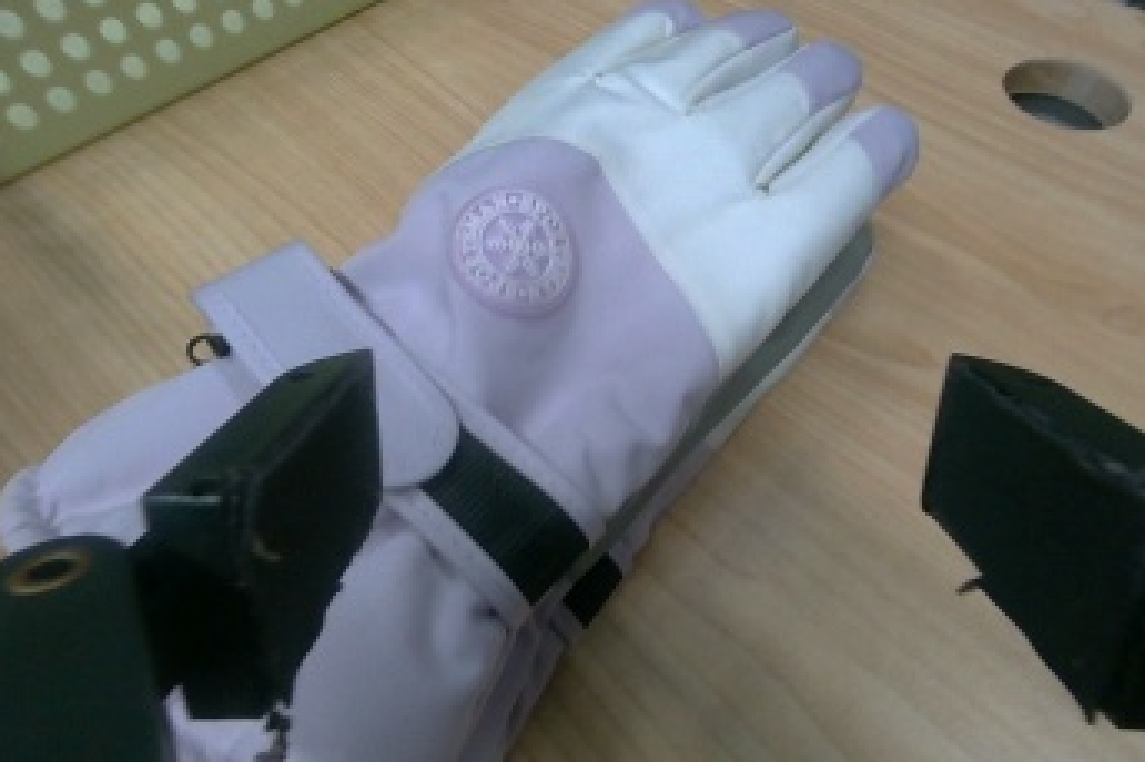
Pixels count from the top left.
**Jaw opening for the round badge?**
approximately 25 millimetres

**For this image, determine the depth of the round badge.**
approximately 154 millimetres

